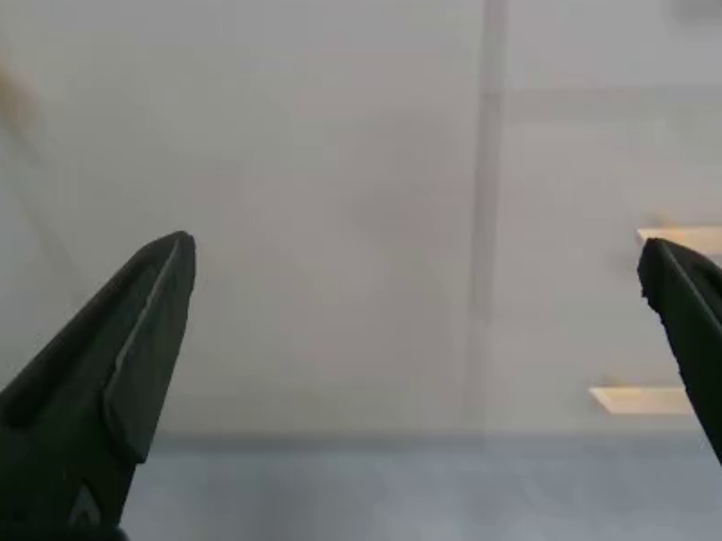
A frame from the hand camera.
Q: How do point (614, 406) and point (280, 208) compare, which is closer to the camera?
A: point (280, 208)
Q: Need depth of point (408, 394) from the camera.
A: 73.2 centimetres
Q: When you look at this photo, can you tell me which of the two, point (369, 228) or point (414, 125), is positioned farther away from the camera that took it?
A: point (369, 228)
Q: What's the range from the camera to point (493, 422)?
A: 76.4 centimetres
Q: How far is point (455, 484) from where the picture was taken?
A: 71.4 centimetres
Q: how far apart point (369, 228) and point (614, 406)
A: 40.9 centimetres
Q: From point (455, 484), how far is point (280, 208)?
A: 41.0 centimetres
